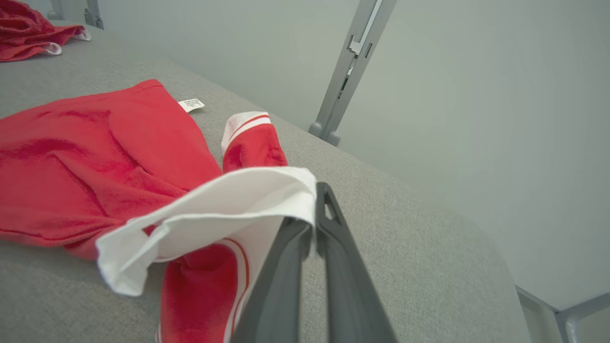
- Seen from the camera, which is farther off, the point at column 61, row 228 or the point at column 527, row 14?
A: the point at column 61, row 228
B: the point at column 527, row 14
- B
- Which is the more distant of the point at column 60, row 169 and the point at column 101, row 49?
A: the point at column 60, row 169
B: the point at column 101, row 49
- B
- Tell me the distance from the camera to the point at column 77, row 158.
A: 21.3 cm
B: 36.6 cm
- A
- Is the separation between the point at column 555, row 172 and the camera under 100 cm?
A: Yes
B: No
- A
- How far is the point at column 388, row 261 from where the picture was taken?
A: 26.3 cm
B: 89.3 cm
C: 48.4 cm
- A
